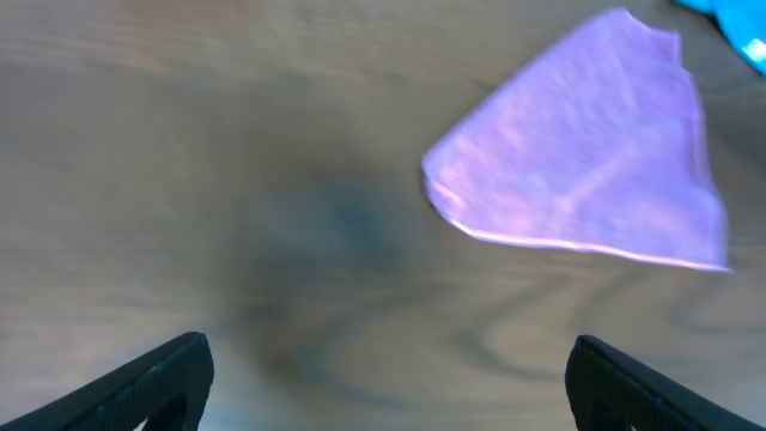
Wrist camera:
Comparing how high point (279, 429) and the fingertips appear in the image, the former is lower.
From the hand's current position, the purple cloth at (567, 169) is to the right.
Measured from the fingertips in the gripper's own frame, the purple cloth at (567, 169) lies 0.163 m right, 0.043 m down and 0.260 m forward.
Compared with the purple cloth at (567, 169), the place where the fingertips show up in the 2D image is lower.
